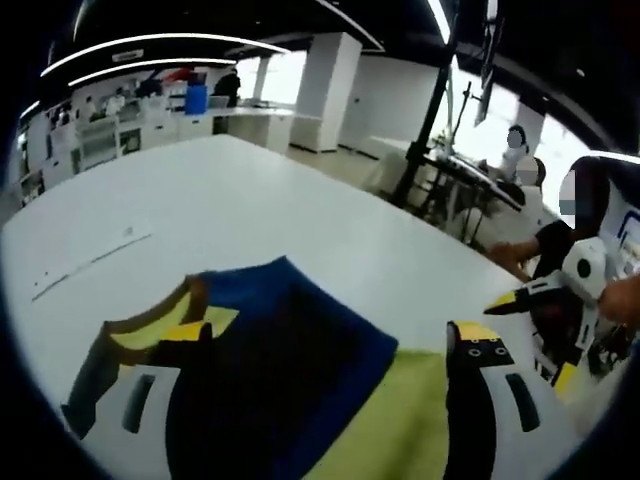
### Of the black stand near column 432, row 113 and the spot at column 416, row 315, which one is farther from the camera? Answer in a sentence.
The black stand near column 432, row 113 is deeper.

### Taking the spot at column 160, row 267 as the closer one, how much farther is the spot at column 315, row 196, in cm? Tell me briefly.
Approximately 22.4 cm.

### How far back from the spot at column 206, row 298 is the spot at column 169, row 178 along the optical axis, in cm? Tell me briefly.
About 18.7 cm.

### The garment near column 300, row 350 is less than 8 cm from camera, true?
no

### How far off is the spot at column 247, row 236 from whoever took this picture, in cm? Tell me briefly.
Around 27.0 cm.

